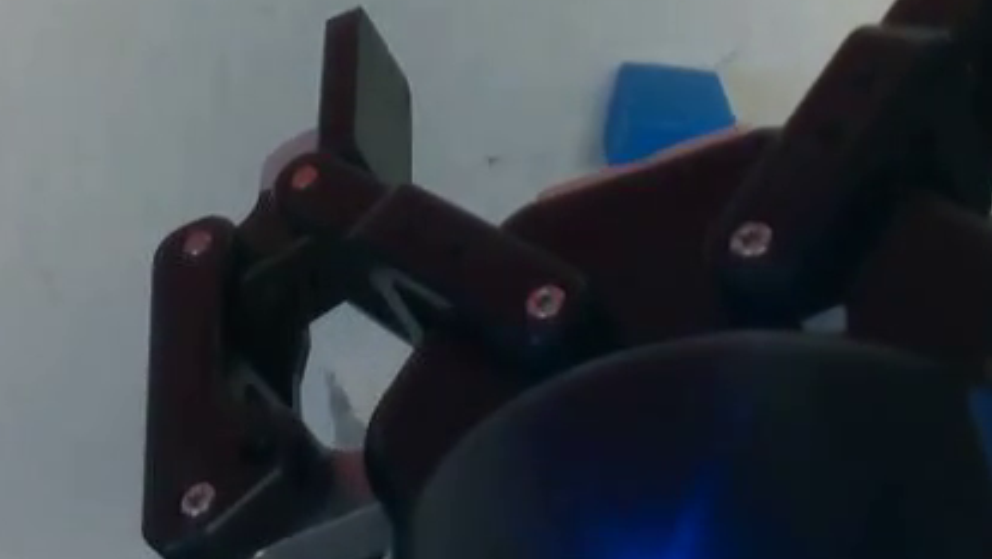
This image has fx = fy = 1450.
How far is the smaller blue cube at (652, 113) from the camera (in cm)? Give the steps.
True size ≈ 3.7 cm
Opposite edges: (605, 113), (732, 113)
Apparent size = 732 - 605 = 127 px
Distance from the camera = focal length * true size / apparent size = 1450 * 3.7 / 127 = 42.2 cm
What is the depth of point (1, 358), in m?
0.492
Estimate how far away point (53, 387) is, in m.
0.501
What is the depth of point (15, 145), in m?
0.442
